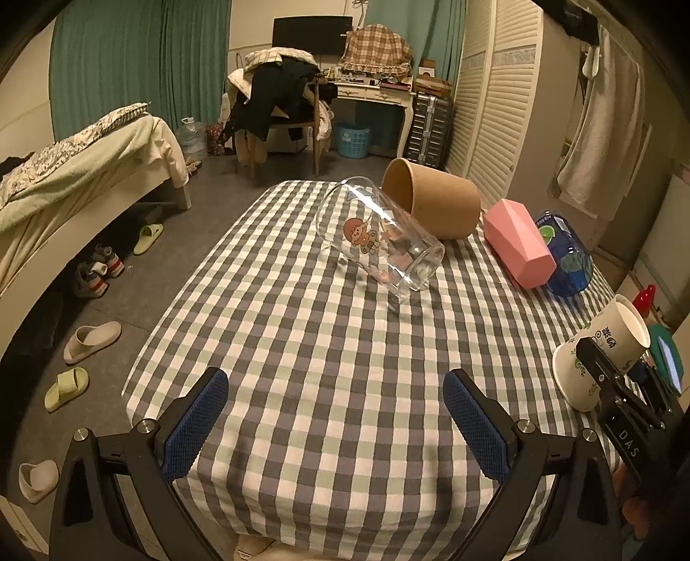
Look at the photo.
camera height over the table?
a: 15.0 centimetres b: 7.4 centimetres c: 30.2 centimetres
a: 15.0 centimetres

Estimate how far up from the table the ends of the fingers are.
3.3 centimetres

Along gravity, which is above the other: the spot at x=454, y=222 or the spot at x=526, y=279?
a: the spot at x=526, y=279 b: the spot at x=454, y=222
b: the spot at x=454, y=222

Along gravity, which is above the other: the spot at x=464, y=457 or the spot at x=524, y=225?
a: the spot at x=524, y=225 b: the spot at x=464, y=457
a: the spot at x=524, y=225

